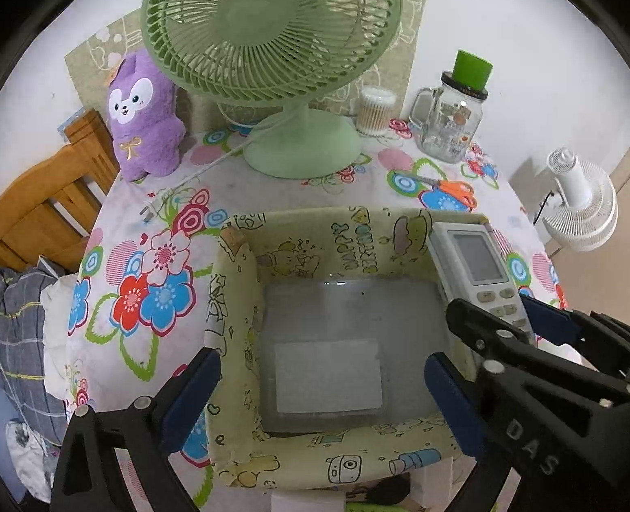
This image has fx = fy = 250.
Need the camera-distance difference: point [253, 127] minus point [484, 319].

Something like 24.7 centimeters.

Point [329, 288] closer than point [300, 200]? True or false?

true

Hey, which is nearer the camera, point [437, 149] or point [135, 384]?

It looks like point [135, 384] is nearer.

